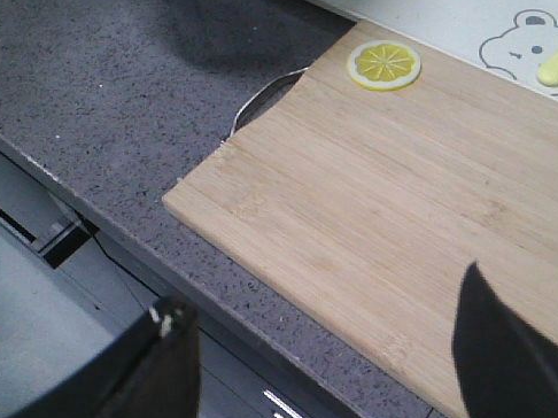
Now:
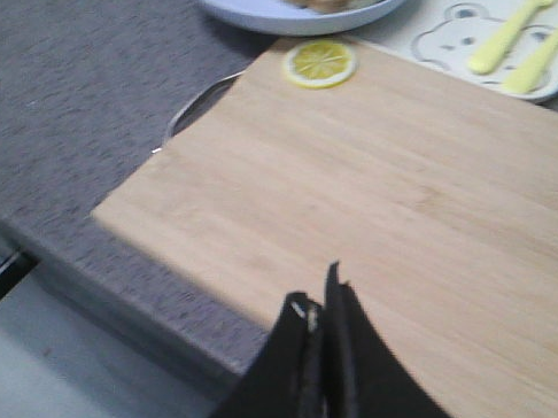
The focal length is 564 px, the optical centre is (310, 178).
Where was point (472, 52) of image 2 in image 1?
[541, 61]
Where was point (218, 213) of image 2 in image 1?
[283, 210]
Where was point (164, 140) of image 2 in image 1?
[229, 133]
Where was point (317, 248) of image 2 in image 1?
[380, 254]
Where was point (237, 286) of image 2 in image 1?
[300, 285]
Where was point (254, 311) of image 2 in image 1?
[317, 310]
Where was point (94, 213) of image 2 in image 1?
[162, 198]
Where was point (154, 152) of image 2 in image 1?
[219, 143]
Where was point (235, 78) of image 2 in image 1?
[299, 74]
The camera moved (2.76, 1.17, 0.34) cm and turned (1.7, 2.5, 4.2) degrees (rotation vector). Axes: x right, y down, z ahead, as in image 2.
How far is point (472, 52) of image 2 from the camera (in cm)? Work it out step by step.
Same point in image 1: (541, 61)
Lens distortion: small
With the camera's turn undone = (541, 61) rotated by (-1.7, -2.5, -4.2) degrees = (503, 65)
Disparity in x = 503 - 472 = 31 px
Pixels from centre = 503 - 310 = 193 px
Depth = (focal length * move right - pixels from centre * move ahead) / disparity = (564 * 2.76 - 193 * 0.34) / 31 = (1556.64 - 65.62) / 31 = 1491.02 / 31 = 48.1 cm
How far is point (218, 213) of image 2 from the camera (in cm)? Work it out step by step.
Same point in image 1: (283, 210)
Lens distortion: small
With the camera's turn undone = (283, 210) rotated by (-1.7, -2.5, -4.2) degrees = (261, 230)
Disparity in x = 261 - 218 = 43 px
Pixels from centre = 261 - 310 = -49 px
Depth = (focal length * move right - pixels from centre * move ahead) / disparity = (564 * 2.76 - (-49) * 0.34) / 43 = (1556.64 - (-16.66)) / 43 = 1573.3 / 43 = 36.6 cm
